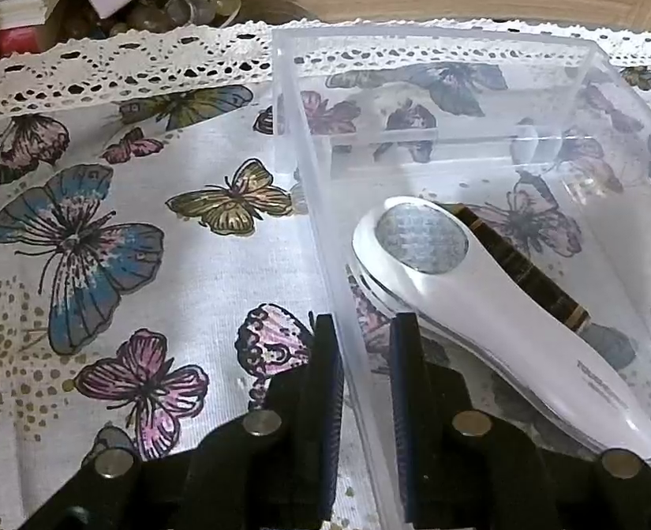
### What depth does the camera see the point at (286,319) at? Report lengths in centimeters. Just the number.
18.8

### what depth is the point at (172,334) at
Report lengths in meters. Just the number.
0.180

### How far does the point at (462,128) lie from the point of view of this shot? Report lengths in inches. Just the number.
9.1

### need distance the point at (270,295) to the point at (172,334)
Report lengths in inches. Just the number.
1.7

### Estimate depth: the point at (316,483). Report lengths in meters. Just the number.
0.073

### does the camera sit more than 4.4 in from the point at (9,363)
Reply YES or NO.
YES.

